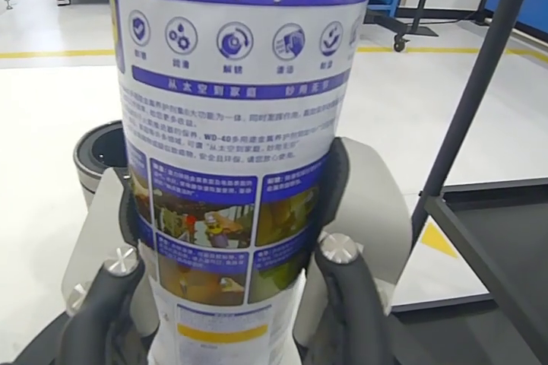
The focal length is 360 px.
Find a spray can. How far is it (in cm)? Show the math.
Location: (236, 150)
Endpoints: (119, 89), (346, 89)
Span in pixels = 346 − 119 = 227 px
Actual span ≈ 5.5 cm
Distance from the camera = focal length × actual span / span in pixels = 360 × 5.5 / 227 = 8.7 cm
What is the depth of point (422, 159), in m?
1.341
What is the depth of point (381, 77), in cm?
193.4
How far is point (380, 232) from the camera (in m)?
0.085
